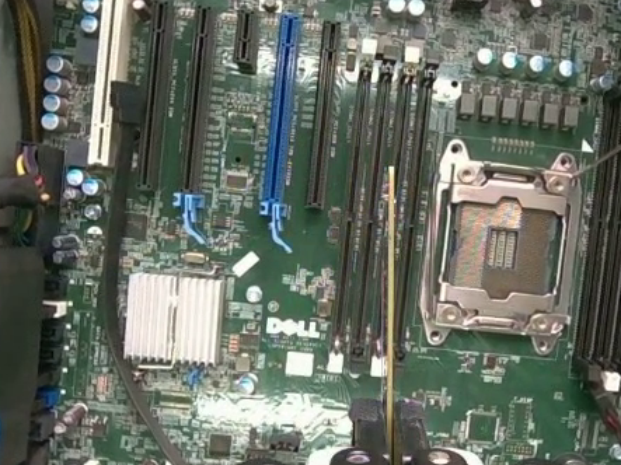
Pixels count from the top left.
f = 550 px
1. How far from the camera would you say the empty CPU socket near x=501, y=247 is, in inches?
10.7 in
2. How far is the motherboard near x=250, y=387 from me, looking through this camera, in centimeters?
28.0 cm
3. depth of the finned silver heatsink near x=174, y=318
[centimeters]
27.5 cm
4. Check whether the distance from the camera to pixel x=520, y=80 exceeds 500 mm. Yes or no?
No
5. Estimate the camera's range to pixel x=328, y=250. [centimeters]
27.7 cm
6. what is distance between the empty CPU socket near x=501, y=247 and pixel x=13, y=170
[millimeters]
239 mm
